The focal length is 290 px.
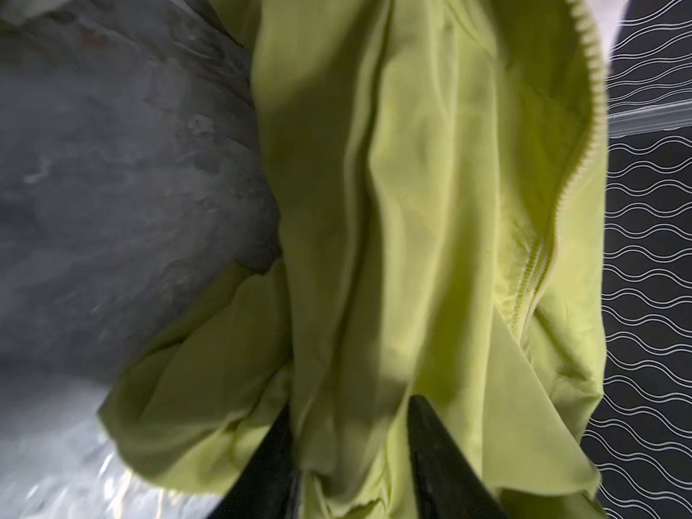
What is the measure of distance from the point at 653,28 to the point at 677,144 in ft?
0.96

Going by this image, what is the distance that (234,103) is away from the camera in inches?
4.63

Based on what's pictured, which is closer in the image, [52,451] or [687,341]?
[52,451]

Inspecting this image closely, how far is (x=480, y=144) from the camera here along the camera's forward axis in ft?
0.28

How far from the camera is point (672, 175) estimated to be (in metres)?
0.52

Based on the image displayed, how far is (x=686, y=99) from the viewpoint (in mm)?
484

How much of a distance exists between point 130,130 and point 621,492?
88.8 centimetres

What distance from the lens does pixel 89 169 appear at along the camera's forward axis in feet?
0.30

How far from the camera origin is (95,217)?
9.5cm

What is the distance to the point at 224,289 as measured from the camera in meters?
0.12

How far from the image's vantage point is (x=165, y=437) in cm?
9.2

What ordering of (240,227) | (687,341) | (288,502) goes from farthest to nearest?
1. (687,341)
2. (240,227)
3. (288,502)

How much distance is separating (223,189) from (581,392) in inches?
11.19

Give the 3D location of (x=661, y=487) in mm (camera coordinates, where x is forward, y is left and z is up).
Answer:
(515, -573, -387)

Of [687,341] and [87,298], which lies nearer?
[87,298]

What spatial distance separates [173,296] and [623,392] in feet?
2.61

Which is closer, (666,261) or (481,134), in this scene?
(481,134)

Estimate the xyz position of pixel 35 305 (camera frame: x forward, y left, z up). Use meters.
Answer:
(0.089, 0.089, -0.012)

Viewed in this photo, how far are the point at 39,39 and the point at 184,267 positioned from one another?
0.07 metres

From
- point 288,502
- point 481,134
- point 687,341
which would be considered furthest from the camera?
point 687,341

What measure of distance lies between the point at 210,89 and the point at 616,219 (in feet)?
2.58

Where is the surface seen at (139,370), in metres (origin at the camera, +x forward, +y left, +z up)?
(0.102, 0.069, -0.035)

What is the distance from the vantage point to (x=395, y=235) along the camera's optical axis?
0.08 meters
